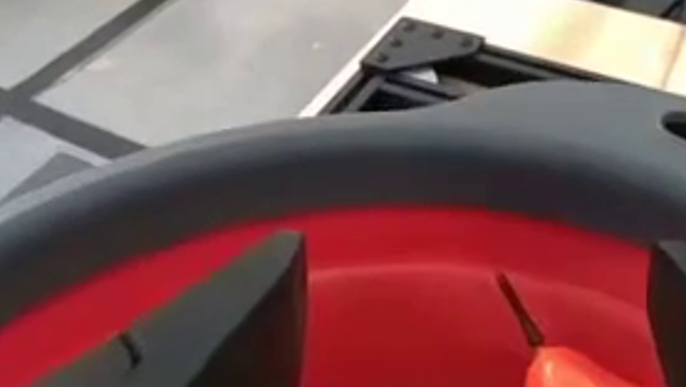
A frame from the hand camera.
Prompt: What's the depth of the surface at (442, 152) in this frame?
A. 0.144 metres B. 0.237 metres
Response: A

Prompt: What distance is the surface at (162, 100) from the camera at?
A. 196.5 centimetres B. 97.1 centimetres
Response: A

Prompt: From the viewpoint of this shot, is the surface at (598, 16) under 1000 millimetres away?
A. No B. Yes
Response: B

